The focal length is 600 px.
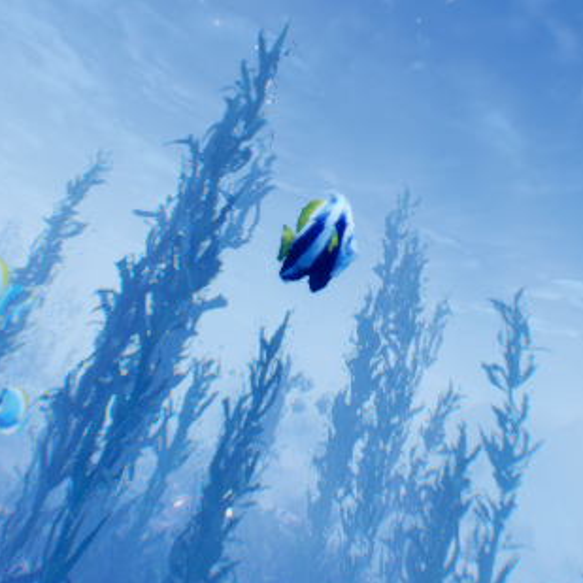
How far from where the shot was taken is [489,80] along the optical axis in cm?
1389

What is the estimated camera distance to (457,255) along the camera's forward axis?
88.0 feet

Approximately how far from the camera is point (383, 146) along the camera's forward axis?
19.2 metres

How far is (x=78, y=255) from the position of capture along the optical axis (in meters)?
67.2

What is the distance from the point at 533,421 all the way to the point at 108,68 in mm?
32093

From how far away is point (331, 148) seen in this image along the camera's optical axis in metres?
20.7

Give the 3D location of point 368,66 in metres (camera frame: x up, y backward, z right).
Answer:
(6.03, -15.20, 2.09)

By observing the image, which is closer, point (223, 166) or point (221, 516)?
point (223, 166)

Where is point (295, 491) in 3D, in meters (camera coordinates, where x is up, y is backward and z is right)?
(-8.05, -27.17, 0.38)

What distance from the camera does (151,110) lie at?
23064mm

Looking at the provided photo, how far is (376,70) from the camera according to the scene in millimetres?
15236

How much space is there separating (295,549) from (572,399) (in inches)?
1794

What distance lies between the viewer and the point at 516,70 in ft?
43.3

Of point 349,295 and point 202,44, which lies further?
point 349,295

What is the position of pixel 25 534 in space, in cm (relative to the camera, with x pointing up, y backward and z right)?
(-278, -817, -309)

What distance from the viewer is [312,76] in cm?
1664

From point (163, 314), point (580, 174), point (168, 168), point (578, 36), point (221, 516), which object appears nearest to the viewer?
point (163, 314)

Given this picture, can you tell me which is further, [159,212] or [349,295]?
[349,295]

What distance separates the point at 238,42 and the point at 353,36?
12.3 ft

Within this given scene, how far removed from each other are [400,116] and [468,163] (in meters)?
2.94

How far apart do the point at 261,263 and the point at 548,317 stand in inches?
746

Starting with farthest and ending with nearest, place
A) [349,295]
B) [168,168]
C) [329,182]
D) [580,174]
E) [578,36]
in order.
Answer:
1. [349,295]
2. [168,168]
3. [329,182]
4. [580,174]
5. [578,36]

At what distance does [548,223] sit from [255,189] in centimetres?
1260
